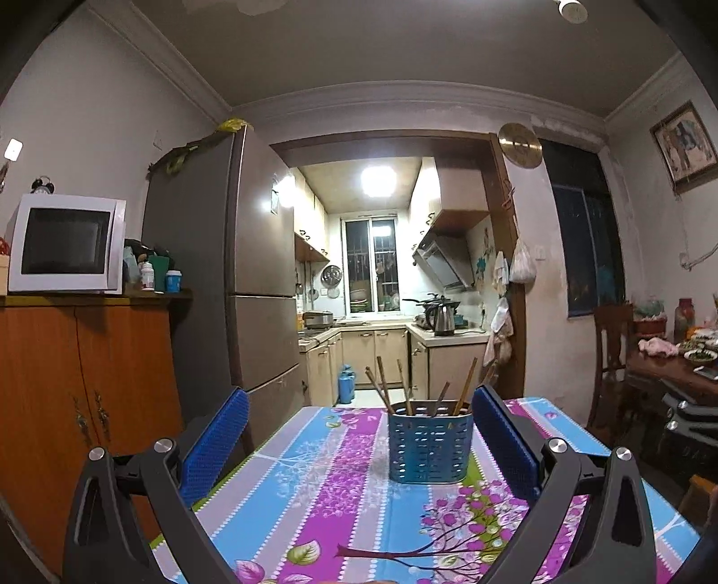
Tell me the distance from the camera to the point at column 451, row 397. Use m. 1.77 m.
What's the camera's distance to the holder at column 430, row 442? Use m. 0.41 m.
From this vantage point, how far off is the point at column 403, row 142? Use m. 1.57 m.
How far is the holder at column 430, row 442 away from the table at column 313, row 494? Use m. 0.23 m.
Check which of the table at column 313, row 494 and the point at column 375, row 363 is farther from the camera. The point at column 375, row 363.
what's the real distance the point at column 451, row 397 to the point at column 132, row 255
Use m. 1.96 m.
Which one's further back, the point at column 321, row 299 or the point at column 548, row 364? The point at column 321, row 299.
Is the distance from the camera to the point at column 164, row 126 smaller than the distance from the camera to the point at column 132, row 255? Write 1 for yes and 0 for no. 0
